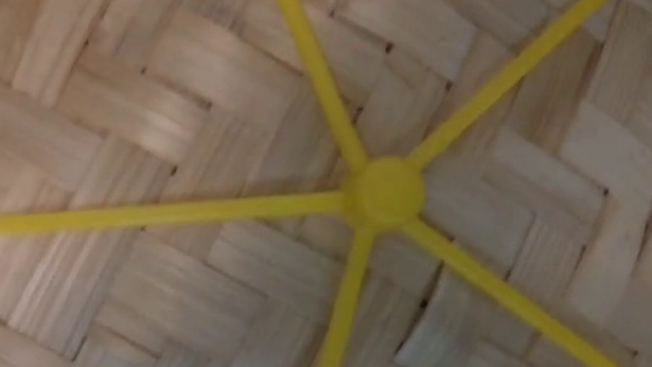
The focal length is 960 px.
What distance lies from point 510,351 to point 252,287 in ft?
0.193

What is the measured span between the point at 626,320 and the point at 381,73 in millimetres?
80

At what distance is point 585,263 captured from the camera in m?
0.219

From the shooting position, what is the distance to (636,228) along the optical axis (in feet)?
0.735

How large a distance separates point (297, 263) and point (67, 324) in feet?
0.159

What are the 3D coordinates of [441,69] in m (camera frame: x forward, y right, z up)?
(0.213, 0.025, 0.025)

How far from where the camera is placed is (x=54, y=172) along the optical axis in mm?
191

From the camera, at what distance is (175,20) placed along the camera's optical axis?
0.202 metres

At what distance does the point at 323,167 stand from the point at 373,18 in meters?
0.035

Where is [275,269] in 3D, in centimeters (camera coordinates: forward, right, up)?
(19.9, -1.1, -1.8)

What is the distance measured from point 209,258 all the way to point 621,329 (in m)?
0.096

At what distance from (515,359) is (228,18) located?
0.096 metres

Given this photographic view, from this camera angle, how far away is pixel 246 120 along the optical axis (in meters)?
0.202

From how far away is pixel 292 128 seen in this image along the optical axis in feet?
0.668

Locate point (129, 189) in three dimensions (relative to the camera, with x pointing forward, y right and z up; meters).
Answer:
(0.195, -0.040, -0.001)

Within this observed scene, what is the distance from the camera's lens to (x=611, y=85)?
0.224 meters

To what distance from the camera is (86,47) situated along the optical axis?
0.197 metres

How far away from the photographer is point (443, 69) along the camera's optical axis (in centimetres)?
21.3
